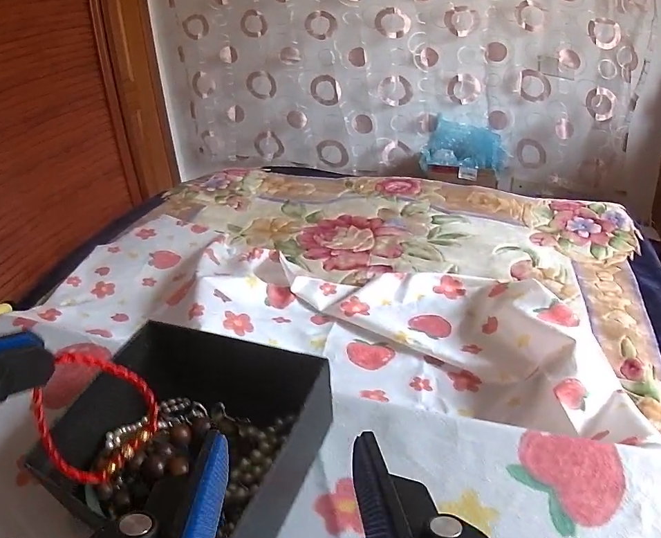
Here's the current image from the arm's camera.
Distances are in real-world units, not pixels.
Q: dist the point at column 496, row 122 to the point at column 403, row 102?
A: 427 millimeters
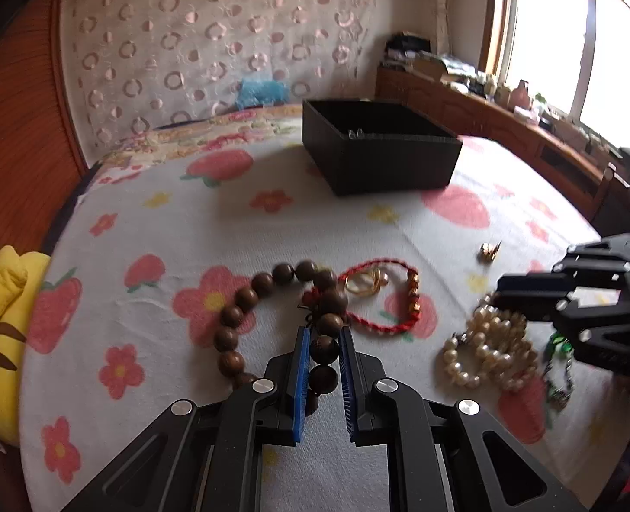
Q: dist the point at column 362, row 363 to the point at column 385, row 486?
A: 67 millimeters
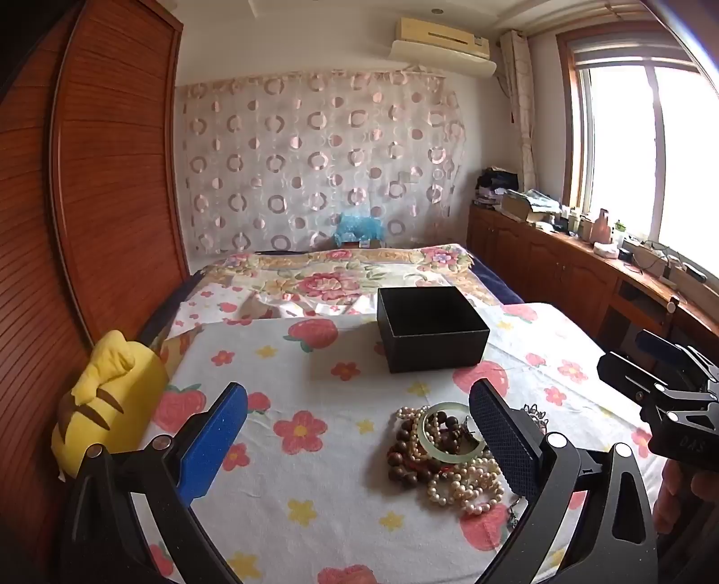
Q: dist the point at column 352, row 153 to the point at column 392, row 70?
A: 809 millimeters
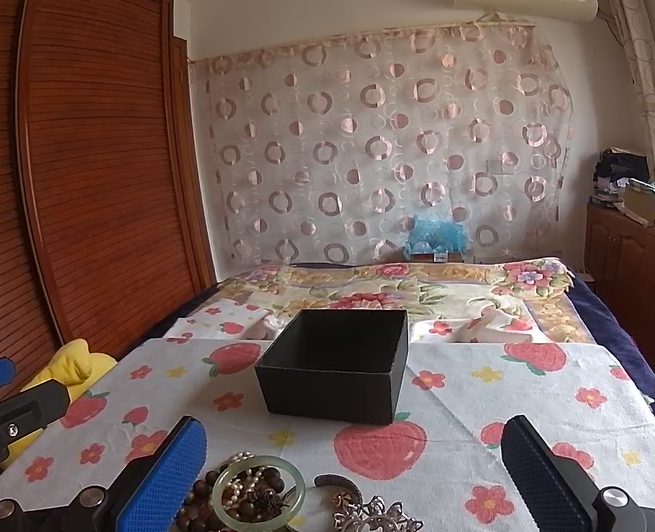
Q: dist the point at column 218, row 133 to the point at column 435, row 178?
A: 1420 millimeters
